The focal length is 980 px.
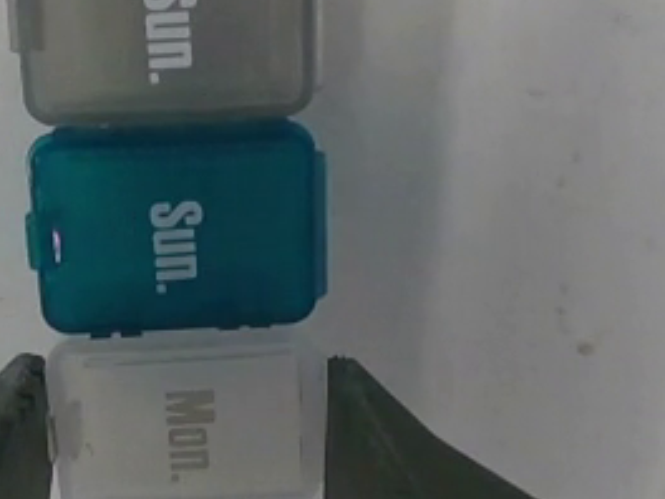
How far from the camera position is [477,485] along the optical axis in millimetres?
98

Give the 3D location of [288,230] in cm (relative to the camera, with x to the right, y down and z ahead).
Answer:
(-0.6, -0.2, 13.1)

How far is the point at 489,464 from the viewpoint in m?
0.186

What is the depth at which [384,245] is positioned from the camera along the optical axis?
170 millimetres

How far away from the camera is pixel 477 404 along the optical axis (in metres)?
0.182

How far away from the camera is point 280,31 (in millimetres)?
125

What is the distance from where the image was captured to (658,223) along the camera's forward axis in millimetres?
178

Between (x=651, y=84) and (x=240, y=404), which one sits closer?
(x=240, y=404)

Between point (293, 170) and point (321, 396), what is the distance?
0.119ft

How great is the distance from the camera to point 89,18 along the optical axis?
0.120 metres

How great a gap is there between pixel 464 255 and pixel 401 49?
0.122 ft

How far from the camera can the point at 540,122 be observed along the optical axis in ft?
0.554

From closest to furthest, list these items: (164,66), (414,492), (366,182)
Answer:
(414,492) → (164,66) → (366,182)

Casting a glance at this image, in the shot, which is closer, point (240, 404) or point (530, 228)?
point (240, 404)

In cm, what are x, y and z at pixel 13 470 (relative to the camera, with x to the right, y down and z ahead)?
(-3.7, 2.5, 10.9)

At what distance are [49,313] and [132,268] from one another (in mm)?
13

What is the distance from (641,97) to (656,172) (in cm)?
1.4

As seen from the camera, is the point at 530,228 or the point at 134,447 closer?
the point at 134,447

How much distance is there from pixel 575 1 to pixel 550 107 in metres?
0.017

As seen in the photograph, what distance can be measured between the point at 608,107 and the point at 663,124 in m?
0.010

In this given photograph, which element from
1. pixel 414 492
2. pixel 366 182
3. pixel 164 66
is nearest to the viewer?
pixel 414 492

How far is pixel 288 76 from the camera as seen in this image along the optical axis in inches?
5.00

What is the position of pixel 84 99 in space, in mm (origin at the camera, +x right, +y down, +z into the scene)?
(-32, -19, 123)
